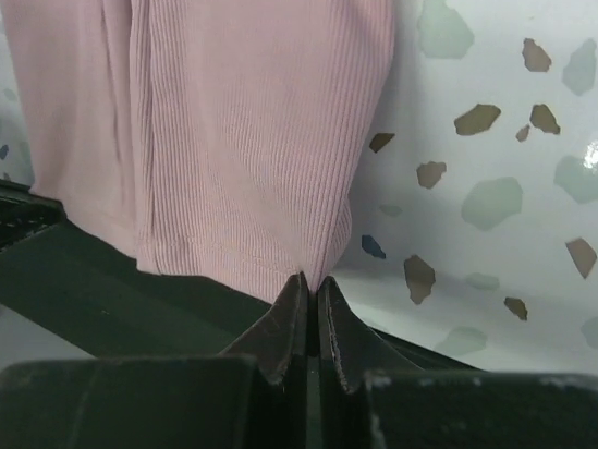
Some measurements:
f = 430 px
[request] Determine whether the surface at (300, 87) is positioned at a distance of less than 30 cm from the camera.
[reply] Yes
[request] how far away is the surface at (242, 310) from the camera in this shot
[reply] 21.4 cm
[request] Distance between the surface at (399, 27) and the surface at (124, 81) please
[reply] 11.6 cm
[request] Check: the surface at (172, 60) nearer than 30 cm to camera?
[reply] Yes
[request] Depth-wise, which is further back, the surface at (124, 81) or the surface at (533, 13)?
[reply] The surface at (124, 81)
